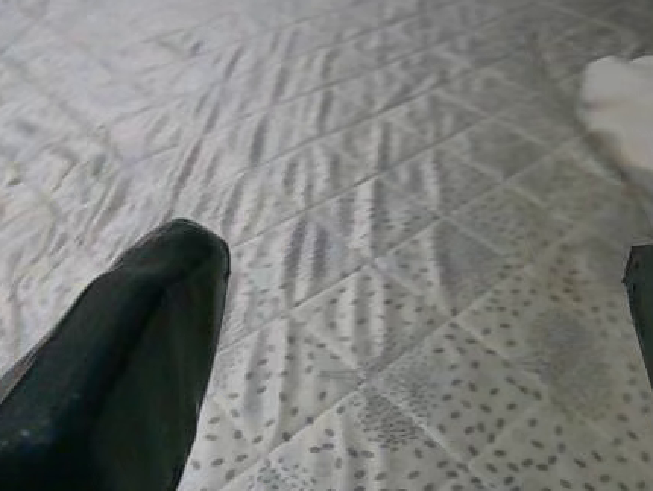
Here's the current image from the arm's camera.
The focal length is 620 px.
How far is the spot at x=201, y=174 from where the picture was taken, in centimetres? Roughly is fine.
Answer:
69 centimetres.
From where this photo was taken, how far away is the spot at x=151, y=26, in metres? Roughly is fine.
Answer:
0.97 metres.
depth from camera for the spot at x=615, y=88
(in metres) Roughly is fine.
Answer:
0.67 metres.
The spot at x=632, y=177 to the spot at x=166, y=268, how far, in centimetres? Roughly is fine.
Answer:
63 centimetres.
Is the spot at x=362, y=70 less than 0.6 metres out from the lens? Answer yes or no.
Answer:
No.
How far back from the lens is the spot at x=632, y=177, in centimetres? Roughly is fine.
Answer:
61 centimetres.
